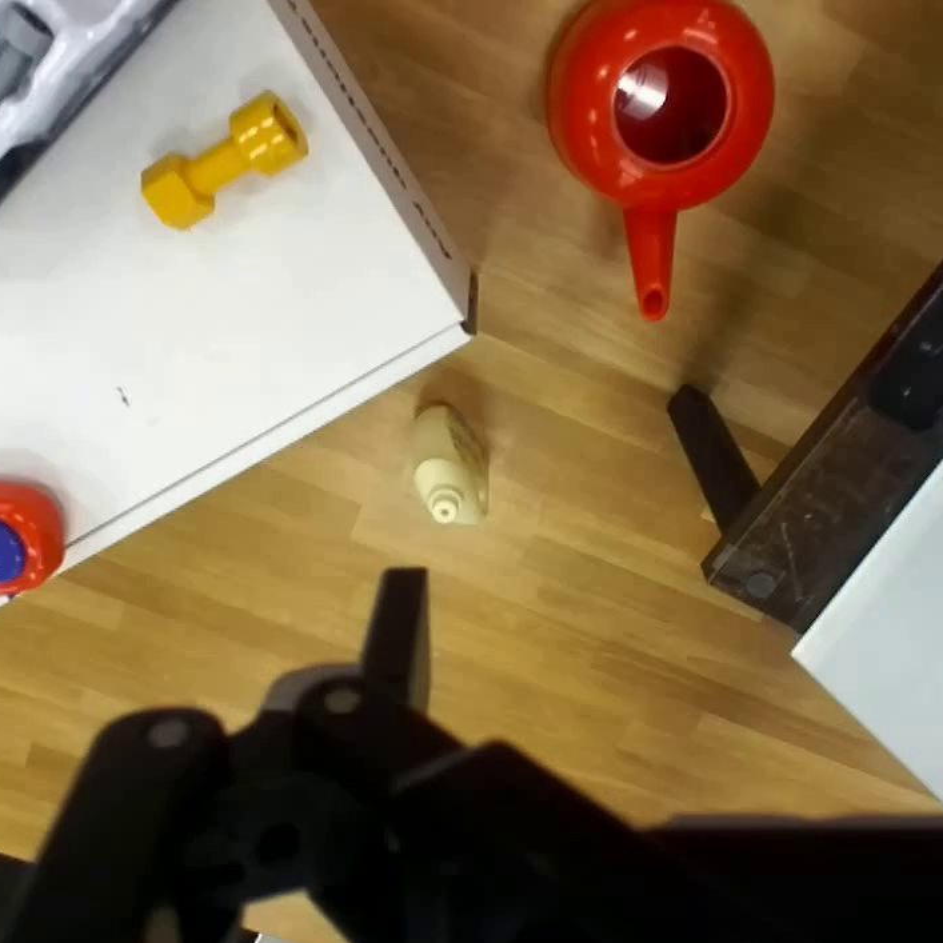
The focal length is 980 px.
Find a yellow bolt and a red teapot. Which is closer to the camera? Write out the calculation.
Yellow bolt: at (264, 144), depth ≈ 39.5 cm
Red teapot: at (660, 84), depth ≈ 45.2 cm
Comparison: 39.5 < 45.2
Closer: yellow bolt
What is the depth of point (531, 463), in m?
0.604
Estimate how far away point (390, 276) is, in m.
0.442
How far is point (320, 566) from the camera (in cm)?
63.7
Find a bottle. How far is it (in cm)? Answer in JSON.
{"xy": [447, 448], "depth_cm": 53.3}
